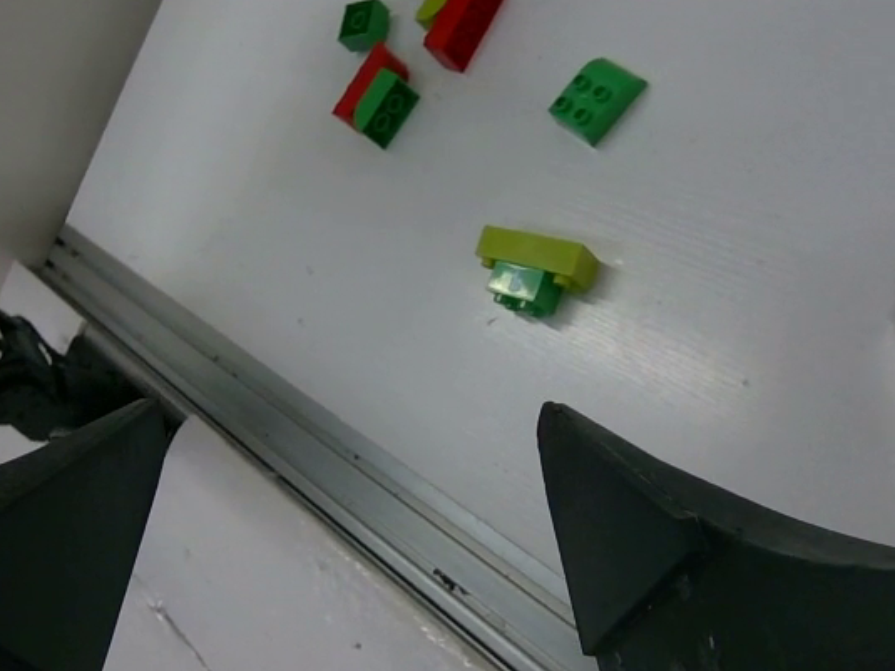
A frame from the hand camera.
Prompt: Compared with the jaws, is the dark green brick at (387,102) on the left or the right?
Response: Should be right.

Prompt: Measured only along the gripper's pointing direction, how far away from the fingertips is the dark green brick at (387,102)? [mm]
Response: 345 mm from the fingertips.

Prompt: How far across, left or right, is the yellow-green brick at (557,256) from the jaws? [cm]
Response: It comes to 10.6 cm to the right.

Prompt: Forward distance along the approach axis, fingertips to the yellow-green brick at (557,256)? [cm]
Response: About 18.5 cm along the axis.

